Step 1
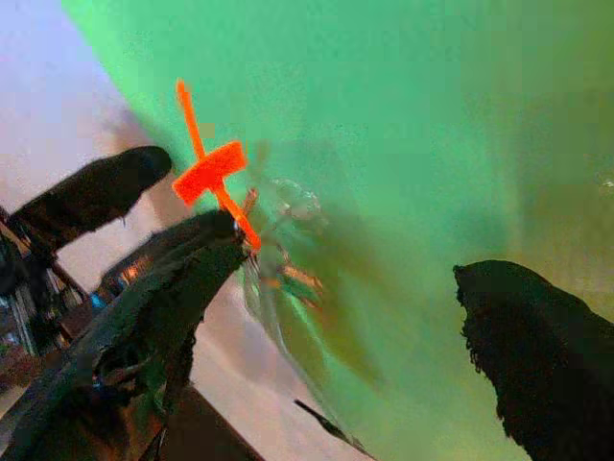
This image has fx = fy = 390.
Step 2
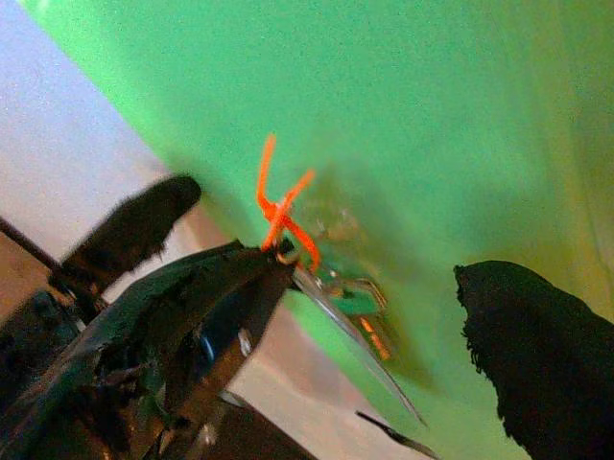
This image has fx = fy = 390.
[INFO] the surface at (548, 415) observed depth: 6.7 cm
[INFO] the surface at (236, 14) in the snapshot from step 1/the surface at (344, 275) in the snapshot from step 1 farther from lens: the surface at (344, 275) in the snapshot from step 1
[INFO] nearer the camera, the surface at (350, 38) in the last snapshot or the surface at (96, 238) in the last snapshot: the surface at (350, 38) in the last snapshot
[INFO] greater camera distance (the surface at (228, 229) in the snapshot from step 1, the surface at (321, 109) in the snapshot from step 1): the surface at (228, 229) in the snapshot from step 1
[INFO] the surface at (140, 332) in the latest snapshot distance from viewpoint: 6.6 cm
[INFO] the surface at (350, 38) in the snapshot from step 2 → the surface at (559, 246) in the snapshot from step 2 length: 6.9 cm
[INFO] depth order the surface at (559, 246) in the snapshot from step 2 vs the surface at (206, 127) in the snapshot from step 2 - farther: the surface at (206, 127) in the snapshot from step 2
